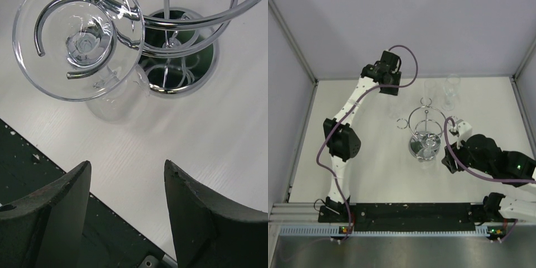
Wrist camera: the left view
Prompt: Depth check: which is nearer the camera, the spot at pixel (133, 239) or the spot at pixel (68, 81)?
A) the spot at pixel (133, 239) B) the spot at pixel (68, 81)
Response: B

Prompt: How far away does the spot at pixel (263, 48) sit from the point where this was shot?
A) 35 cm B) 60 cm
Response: A

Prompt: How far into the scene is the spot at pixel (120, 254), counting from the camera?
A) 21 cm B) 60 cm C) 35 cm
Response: C

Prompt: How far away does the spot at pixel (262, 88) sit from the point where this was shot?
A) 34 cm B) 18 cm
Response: A

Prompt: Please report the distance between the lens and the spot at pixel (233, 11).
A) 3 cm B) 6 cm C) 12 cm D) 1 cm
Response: C

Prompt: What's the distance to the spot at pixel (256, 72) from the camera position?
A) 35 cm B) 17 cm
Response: A

